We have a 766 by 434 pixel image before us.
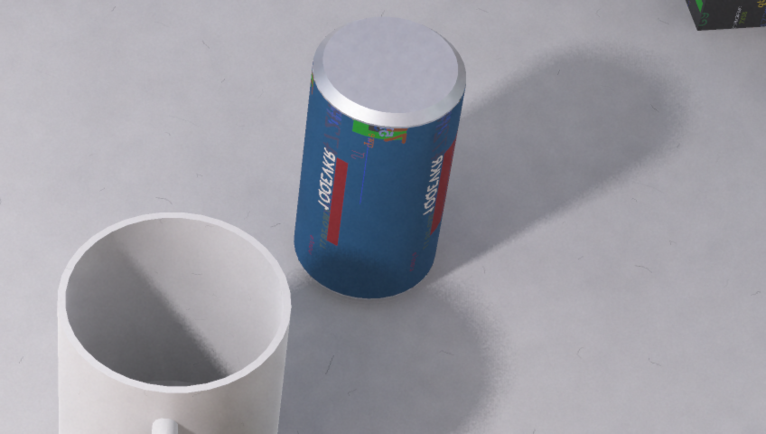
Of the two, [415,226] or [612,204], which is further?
[612,204]

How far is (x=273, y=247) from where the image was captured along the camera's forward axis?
1057 millimetres

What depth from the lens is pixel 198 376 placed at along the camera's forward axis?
0.991 m

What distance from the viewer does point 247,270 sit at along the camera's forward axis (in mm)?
924

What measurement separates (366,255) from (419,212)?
0.033 m

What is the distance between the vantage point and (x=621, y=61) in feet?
3.813

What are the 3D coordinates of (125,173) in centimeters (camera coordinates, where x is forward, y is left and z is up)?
(107.8, 12.2, 2.1)

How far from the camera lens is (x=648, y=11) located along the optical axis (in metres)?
1.190

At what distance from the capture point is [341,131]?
0.963 meters

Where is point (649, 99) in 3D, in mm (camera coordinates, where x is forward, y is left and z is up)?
(1147, -134, 59)

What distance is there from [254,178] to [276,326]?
181mm

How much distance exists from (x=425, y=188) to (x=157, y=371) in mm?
141

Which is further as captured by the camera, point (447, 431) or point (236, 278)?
point (447, 431)

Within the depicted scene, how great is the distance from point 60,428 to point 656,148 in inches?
13.75

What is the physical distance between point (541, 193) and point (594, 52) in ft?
0.342

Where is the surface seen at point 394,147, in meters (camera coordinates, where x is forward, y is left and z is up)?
(0.961, -0.005, 0.029)

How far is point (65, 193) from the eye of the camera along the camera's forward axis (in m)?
1.066

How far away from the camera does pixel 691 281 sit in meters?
1.069

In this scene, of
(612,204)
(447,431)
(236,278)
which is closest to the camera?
(236,278)

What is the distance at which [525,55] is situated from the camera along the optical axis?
1158 millimetres

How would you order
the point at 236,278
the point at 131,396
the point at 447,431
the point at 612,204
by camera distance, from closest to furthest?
the point at 131,396 < the point at 236,278 < the point at 447,431 < the point at 612,204

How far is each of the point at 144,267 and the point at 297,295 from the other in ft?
0.397

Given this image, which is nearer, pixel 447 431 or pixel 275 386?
pixel 275 386
